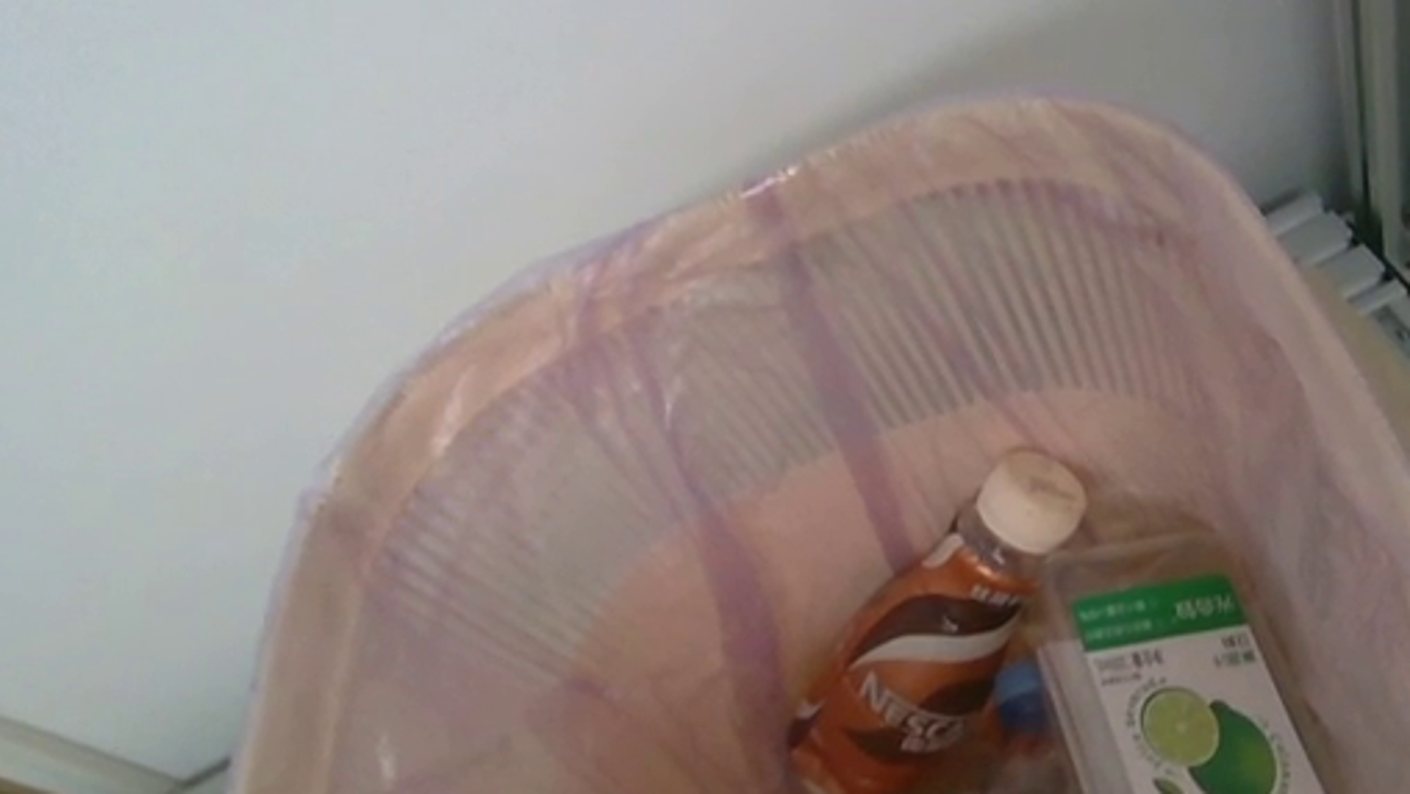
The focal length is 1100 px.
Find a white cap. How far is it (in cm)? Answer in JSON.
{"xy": [1033, 501], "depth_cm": 34.5}
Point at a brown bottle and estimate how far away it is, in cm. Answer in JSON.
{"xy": [897, 695], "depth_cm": 38.2}
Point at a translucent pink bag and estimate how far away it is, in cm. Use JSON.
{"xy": [584, 548], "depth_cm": 34.9}
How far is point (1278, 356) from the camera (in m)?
0.192
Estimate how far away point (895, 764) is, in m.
0.400
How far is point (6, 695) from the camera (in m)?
0.721
